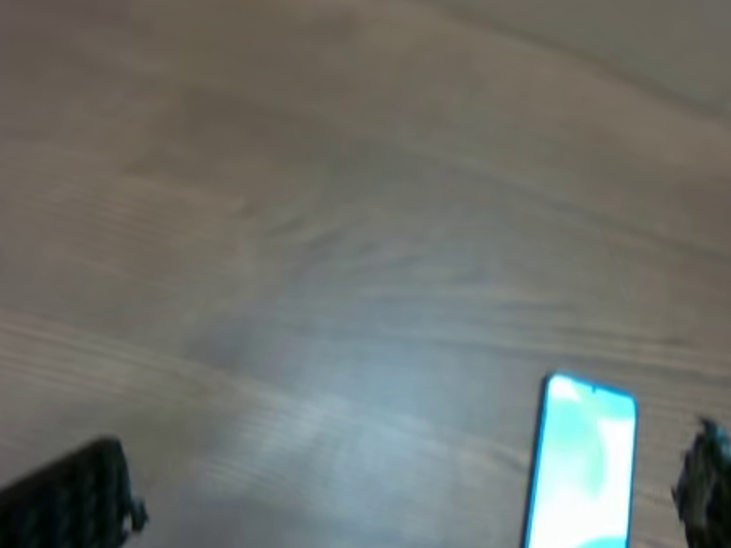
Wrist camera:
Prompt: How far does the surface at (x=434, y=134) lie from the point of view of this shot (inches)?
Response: 17.4 inches

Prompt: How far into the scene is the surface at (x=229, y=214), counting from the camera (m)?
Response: 0.383 metres

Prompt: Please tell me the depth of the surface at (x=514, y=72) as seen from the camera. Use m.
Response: 0.482 metres

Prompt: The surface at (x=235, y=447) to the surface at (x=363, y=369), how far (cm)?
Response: 9.6 centimetres

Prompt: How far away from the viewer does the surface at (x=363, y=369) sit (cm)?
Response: 36.5 centimetres

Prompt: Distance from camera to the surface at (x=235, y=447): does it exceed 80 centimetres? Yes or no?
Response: no

